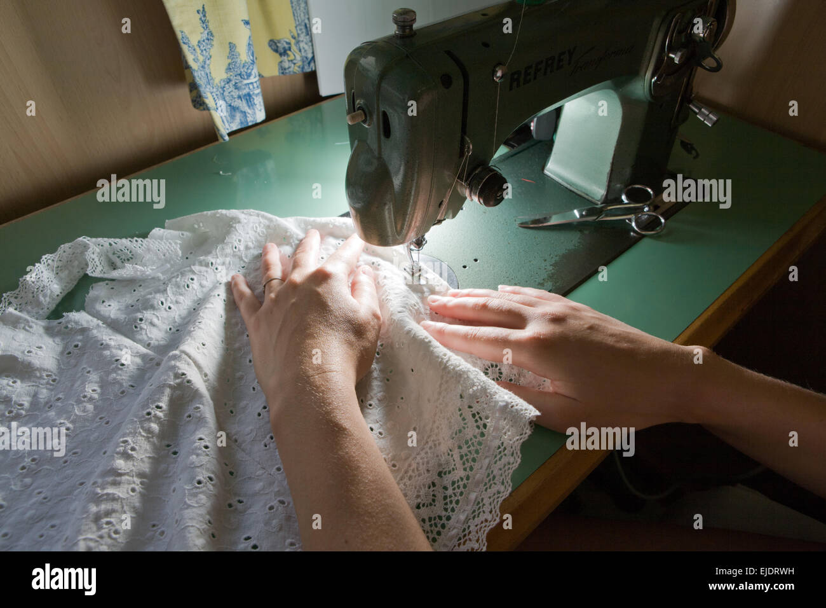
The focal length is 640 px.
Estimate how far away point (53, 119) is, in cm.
63.9
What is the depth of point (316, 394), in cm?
41.0
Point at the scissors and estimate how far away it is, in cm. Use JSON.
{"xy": [602, 214], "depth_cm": 61.0}
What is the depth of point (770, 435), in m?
0.439
